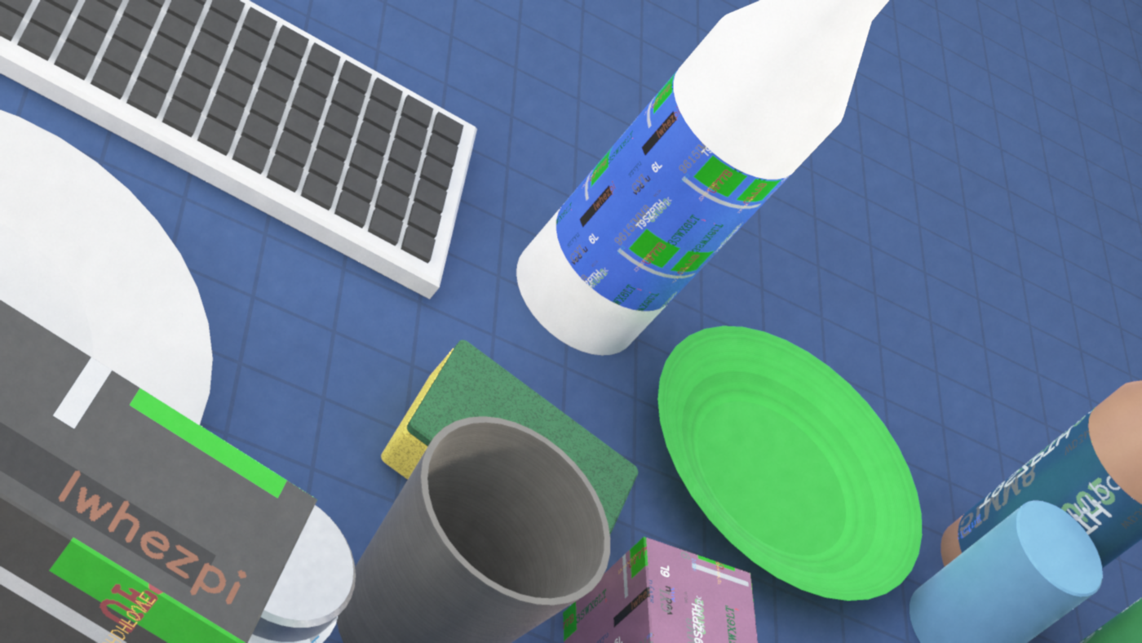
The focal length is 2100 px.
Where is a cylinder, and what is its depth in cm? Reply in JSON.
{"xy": [1010, 581], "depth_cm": 106.3}
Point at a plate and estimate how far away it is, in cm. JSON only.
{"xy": [790, 463], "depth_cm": 113.4}
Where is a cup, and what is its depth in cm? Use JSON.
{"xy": [494, 526], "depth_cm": 91.8}
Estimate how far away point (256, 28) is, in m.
1.088
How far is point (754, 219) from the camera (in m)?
1.261
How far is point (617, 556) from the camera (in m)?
1.025
